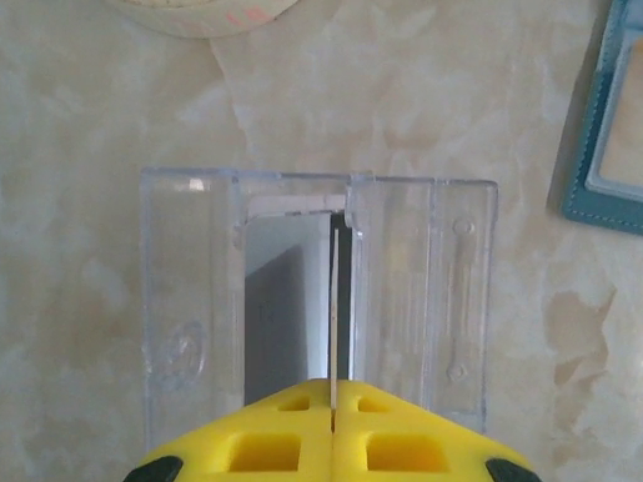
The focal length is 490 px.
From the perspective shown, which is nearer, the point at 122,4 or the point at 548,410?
the point at 122,4

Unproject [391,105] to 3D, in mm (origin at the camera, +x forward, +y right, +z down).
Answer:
(199, 29, -56)

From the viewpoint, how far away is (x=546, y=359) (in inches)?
8.02

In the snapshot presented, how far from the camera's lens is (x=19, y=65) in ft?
0.705

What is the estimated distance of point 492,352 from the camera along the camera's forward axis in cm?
20.6

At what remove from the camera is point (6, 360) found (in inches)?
9.14

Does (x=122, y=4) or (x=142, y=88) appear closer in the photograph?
(x=122, y=4)

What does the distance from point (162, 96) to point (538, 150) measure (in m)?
0.158

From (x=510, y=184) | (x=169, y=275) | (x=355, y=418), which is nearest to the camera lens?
(x=355, y=418)

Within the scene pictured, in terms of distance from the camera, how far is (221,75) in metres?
0.206

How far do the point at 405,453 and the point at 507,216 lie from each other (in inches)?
5.83

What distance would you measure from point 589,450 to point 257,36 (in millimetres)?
223

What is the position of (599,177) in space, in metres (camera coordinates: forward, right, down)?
(0.185, 0.107, -0.024)

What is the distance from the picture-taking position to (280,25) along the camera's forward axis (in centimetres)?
20.1

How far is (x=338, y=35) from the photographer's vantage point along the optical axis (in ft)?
0.651

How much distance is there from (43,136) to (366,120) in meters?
0.143

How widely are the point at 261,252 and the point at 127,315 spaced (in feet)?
0.468

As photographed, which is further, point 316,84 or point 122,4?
point 316,84

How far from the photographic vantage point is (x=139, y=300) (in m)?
0.221

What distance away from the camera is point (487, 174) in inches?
7.80

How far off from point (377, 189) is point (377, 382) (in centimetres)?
8.2

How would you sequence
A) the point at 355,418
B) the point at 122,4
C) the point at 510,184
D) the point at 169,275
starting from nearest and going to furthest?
1. the point at 355,418
2. the point at 122,4
3. the point at 510,184
4. the point at 169,275

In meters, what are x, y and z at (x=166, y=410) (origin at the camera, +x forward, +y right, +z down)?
(0.226, -0.070, 0.077)
